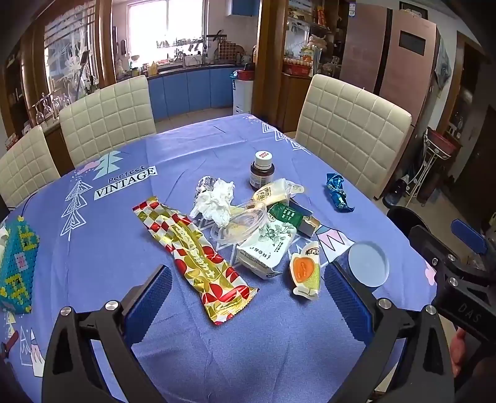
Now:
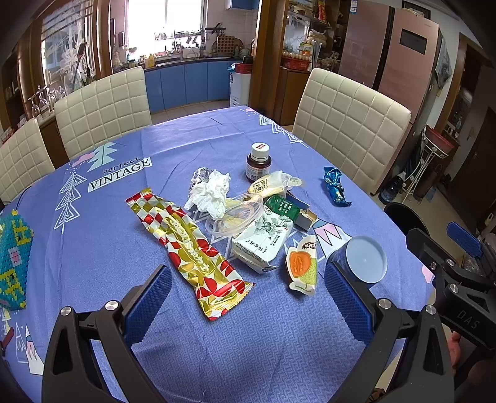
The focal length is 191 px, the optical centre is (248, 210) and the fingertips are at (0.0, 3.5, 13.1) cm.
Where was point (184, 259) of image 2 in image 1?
[190, 265]
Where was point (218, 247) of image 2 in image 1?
[223, 254]
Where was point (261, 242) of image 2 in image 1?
[265, 249]
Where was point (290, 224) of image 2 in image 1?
[293, 230]
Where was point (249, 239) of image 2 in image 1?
[253, 246]
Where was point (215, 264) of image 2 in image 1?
[221, 270]
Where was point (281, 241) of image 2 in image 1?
[285, 248]
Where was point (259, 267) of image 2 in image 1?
[263, 273]
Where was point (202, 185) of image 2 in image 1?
[207, 193]
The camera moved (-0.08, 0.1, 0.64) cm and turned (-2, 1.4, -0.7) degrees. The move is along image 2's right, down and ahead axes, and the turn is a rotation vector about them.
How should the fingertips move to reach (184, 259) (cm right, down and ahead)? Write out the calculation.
Match in image 1: (190, 265)
Lens distortion: small
Corrected for the turn = (190, 265) rotated by (2, -1.4, 0.7) degrees = (185, 258)
Disparity in x = 185 − 184 = 1 px, too small to triangulate
Depth ≈ 21.9 cm
Right of the camera ≈ -7.8 cm
Down from the camera ≈ 5.9 cm
From the fingertips = (right, down, depth) − fingertips = (-7.8, 5.9, 21.9) − (0.0, 3.5, 13.1) = (-7.8, 2.4, 8.8) cm
Between the fingers? no
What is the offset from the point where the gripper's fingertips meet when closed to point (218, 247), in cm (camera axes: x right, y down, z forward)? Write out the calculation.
Match in image 1: (223, 254)
Lens distortion: small
Corrected for the turn = (223, 254) rotated by (2, -1.4, 0.7) degrees = (218, 247)
Disparity in x = 218 − 218 = 0 px, too small to triangulate
Depth ≈ 25.3 cm
Right of the camera = (x − centre x) × depth ÷ focal length = (218 − 248) × 25.3 ÷ 191 = -4.0 cm
Down from the camera = (y − centre y) × depth ÷ focal length = (247 − 210) × 25.3 ÷ 191 = 4.9 cm
From the fingertips = (right, down, depth) − fingertips = (-4.0, 4.9, 25.3) − (0.0, 3.5, 13.1) = (-4.0, 1.4, 12.2) cm
Between the fingers? no
